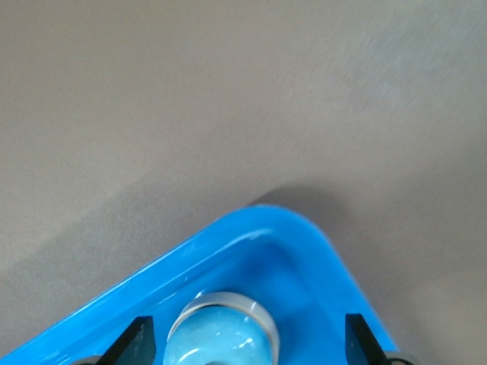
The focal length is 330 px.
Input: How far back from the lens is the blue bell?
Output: About 0.160 m
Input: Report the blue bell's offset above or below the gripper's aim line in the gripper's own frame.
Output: Down 0.011 m
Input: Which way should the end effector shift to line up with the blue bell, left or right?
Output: Left
